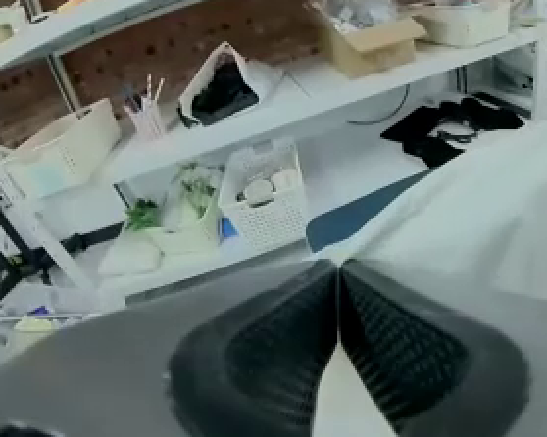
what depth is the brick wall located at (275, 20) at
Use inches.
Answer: 44.5 in.
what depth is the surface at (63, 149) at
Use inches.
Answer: 27.2 in.
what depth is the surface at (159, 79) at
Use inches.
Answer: 48.9 in.
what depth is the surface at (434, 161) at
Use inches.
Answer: 38.5 in.
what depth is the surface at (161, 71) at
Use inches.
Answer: 48.1 in.
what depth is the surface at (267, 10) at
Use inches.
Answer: 43.3 in.
